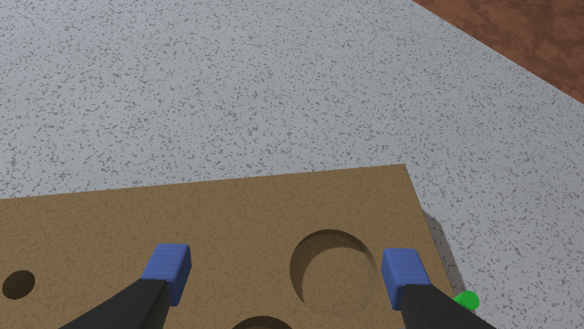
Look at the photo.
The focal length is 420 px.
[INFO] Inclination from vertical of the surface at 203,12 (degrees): 90
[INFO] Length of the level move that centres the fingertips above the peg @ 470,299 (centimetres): 7
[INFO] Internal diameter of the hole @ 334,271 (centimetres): 4
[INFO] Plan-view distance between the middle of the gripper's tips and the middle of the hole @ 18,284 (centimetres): 10
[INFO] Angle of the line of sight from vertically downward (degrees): 34
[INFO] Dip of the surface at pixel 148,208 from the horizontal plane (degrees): 0
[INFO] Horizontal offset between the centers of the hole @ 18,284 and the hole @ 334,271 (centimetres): 12
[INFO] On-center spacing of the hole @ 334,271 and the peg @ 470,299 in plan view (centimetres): 4
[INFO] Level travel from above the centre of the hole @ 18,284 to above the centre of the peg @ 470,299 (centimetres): 16
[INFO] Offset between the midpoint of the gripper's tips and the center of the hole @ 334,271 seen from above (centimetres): 3
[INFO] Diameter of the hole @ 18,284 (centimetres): 1
